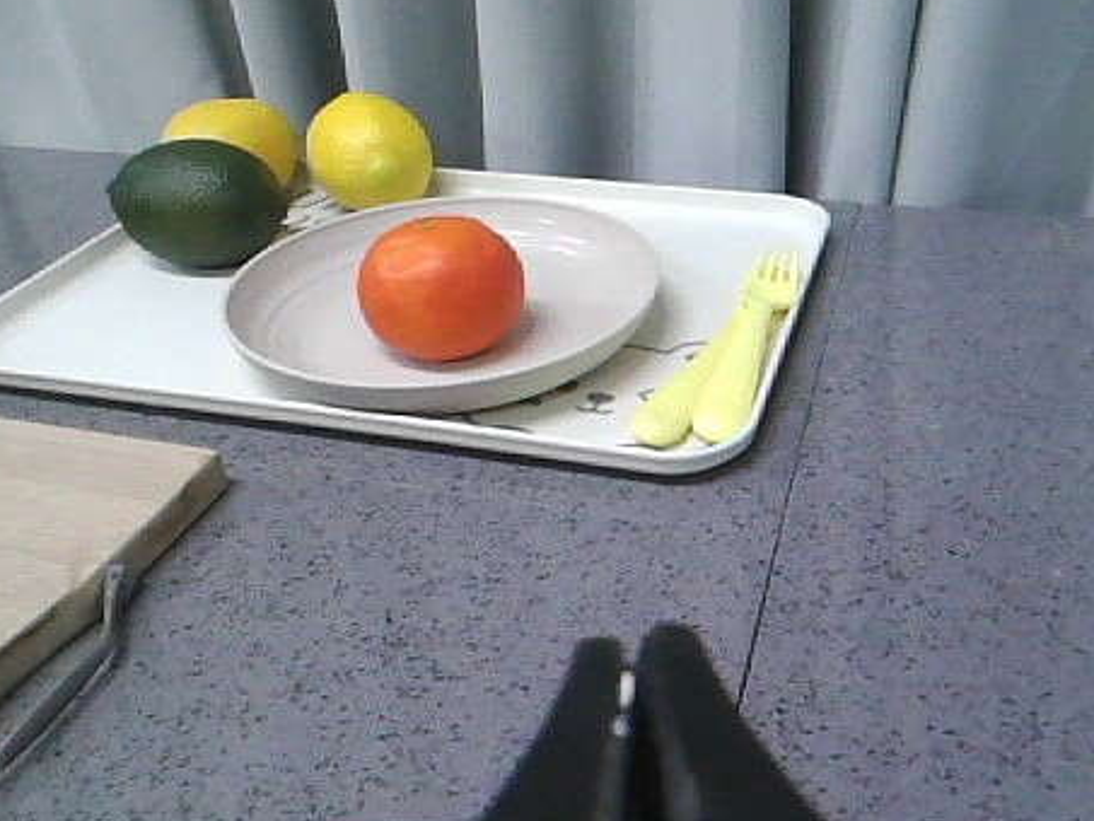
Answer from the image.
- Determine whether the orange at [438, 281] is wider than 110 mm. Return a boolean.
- False
